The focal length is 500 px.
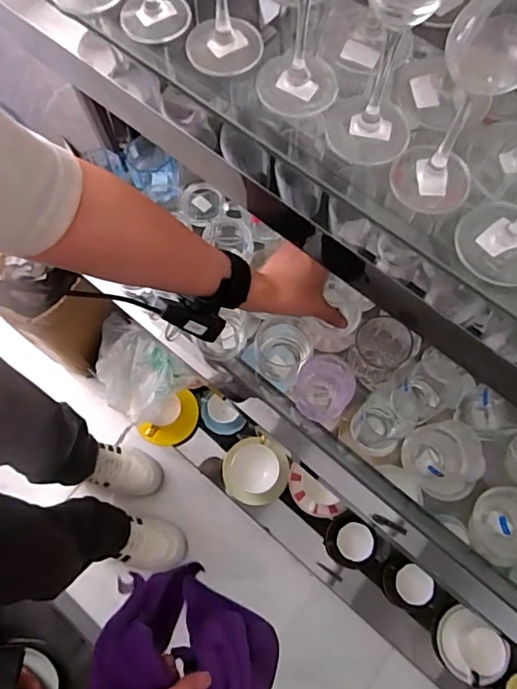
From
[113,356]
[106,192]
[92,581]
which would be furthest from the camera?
[92,581]

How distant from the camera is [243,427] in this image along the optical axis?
1111 millimetres

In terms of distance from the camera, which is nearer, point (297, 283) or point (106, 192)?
point (106, 192)

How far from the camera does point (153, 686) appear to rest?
39.6 cm

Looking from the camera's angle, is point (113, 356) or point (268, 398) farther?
point (113, 356)

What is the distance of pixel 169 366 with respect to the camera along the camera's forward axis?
1.034 meters

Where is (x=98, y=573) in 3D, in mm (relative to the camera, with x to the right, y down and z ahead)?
(-495, 711, 1552)

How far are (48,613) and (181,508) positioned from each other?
1.375 ft

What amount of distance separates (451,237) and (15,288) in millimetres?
855

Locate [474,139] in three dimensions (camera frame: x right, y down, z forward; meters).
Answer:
(0.182, -0.172, 0.420)

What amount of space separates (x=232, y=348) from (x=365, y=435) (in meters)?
0.216

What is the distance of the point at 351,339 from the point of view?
0.673 metres

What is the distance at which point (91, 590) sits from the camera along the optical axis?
59.40 inches

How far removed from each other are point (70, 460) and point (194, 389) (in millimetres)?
319

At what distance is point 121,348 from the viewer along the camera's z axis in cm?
105.5

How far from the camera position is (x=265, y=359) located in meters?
0.686

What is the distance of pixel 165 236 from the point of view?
1.364 feet

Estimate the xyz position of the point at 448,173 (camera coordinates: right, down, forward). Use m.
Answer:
(0.148, -0.134, 0.390)

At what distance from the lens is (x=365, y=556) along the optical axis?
1003 millimetres

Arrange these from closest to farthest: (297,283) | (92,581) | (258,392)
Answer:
1. (297,283)
2. (258,392)
3. (92,581)

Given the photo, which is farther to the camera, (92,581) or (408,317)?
(92,581)

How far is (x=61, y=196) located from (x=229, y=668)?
16.56 inches

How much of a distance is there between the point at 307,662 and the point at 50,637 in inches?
21.30
